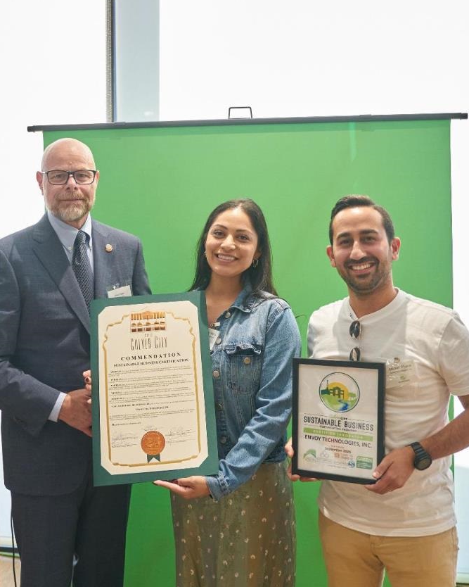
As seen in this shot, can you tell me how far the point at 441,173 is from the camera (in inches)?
96.7

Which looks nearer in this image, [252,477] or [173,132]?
[252,477]

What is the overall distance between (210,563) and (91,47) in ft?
9.72

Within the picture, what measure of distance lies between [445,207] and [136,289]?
4.25ft

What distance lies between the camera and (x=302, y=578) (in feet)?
8.41

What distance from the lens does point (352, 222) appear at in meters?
1.80

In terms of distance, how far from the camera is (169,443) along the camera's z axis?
5.85 ft

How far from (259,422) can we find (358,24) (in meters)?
2.43

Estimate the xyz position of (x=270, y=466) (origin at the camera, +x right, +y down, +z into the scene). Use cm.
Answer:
(11, 55, 187)

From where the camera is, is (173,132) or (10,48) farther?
(10,48)

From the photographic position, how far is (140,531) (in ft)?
8.58

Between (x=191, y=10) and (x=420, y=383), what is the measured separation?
2.63 metres

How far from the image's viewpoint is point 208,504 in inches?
72.0

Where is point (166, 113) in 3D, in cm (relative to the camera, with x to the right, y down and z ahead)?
(-39, -103, 345)

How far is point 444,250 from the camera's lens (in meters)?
2.46

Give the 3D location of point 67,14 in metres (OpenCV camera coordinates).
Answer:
(-0.99, -1.65, 3.55)

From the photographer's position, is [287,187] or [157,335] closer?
[157,335]

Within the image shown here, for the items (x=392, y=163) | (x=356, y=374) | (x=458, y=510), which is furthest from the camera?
(x=458, y=510)

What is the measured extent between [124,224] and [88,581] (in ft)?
4.72

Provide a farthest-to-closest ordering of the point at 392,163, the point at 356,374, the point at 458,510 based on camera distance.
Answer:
the point at 458,510, the point at 392,163, the point at 356,374

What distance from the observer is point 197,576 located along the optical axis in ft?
6.15

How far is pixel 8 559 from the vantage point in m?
3.55

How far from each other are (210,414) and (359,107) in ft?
7.08
